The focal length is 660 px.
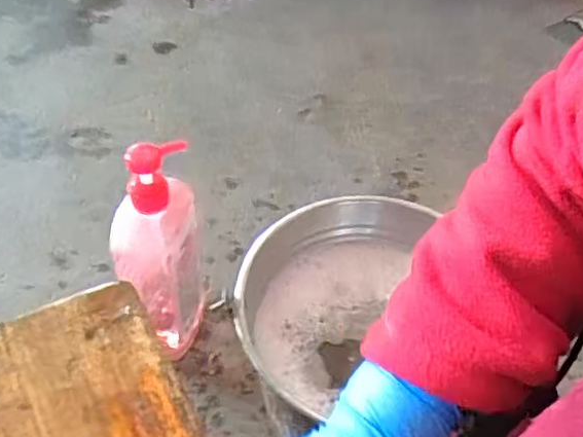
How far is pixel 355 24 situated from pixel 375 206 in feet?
2.31

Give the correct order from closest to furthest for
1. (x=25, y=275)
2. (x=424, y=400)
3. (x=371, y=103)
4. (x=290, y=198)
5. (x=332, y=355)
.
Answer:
(x=424, y=400) < (x=332, y=355) < (x=25, y=275) < (x=290, y=198) < (x=371, y=103)

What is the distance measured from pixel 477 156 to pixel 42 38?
760 millimetres

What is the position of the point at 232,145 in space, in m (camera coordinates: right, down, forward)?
(-0.085, -0.106, 0.958)

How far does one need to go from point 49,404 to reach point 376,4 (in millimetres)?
1088

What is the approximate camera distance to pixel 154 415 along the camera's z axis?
0.44m

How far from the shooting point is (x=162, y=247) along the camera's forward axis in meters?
0.62

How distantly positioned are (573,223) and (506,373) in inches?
3.43

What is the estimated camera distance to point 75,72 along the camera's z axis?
3.479ft

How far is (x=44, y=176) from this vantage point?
89.9 cm

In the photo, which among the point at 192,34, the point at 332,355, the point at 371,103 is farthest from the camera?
the point at 192,34

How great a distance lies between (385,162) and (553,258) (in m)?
0.63

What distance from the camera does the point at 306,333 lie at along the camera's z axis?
1.971 ft

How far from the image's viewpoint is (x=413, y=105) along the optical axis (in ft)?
3.51

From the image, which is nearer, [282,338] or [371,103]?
[282,338]

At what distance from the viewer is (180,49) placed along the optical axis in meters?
1.13

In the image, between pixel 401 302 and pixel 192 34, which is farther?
pixel 192 34

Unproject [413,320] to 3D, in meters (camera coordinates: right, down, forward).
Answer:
(0.068, 0.056, 0.362)

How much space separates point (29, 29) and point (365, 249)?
0.82 meters

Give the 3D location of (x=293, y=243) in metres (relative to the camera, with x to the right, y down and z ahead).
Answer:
(0.002, 0.024, 0.652)

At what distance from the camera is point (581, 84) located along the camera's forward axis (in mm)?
318

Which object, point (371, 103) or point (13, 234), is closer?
point (13, 234)

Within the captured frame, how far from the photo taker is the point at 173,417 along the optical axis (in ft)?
1.44
